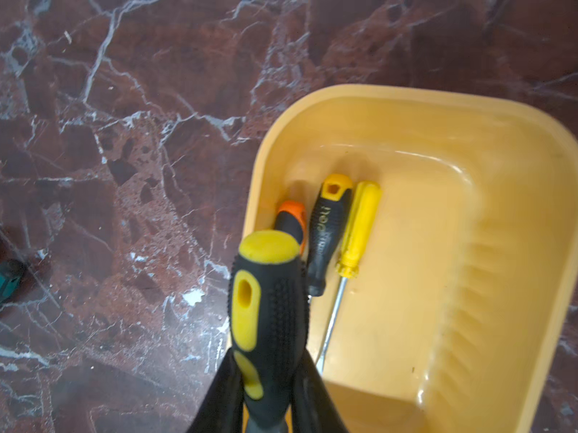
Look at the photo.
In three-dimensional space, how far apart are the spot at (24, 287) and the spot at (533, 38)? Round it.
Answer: 49 cm
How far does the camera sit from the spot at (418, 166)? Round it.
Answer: 19 cm
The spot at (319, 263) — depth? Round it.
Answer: 18 cm
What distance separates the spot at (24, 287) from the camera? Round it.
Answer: 24 cm
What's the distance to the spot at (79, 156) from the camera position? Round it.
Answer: 22 cm
